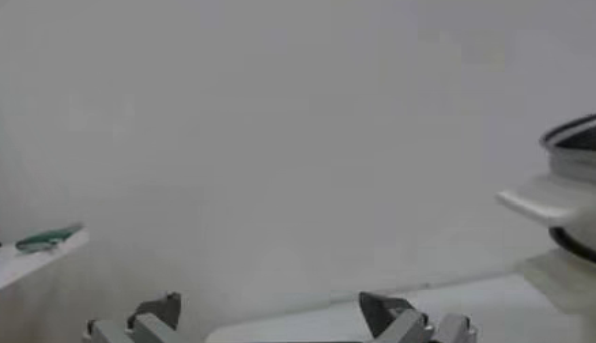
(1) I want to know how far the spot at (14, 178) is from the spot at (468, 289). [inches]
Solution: 29.0
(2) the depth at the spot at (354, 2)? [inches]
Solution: 25.0
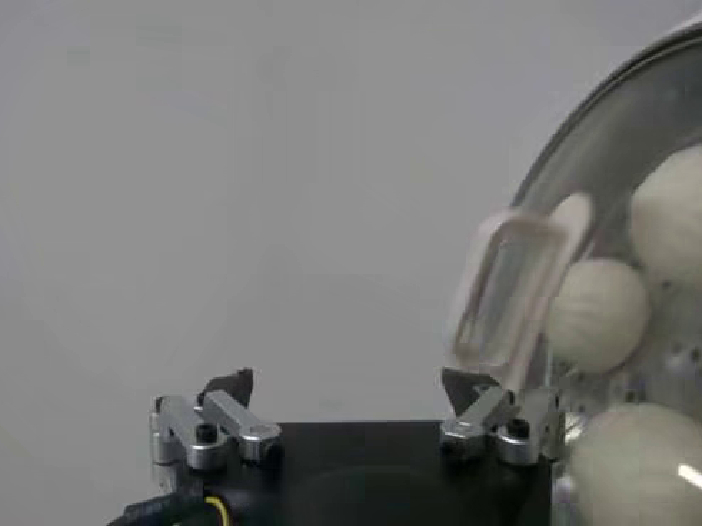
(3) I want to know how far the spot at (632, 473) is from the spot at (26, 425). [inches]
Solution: 26.6
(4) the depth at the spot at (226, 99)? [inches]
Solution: 21.9
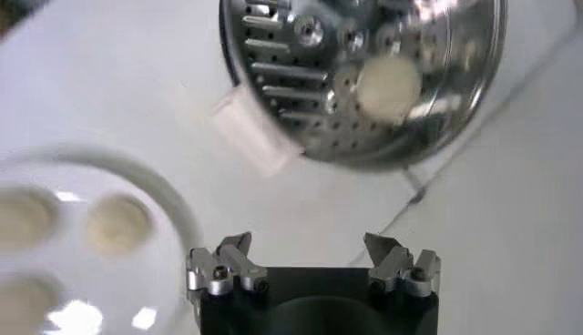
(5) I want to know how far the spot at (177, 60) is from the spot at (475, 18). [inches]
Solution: 15.3
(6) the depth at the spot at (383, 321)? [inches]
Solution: 5.0
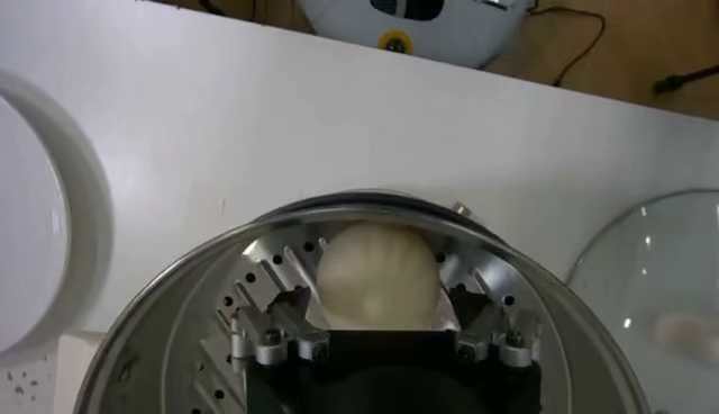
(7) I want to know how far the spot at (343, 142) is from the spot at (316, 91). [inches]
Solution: 2.3
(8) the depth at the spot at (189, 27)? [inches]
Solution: 14.7
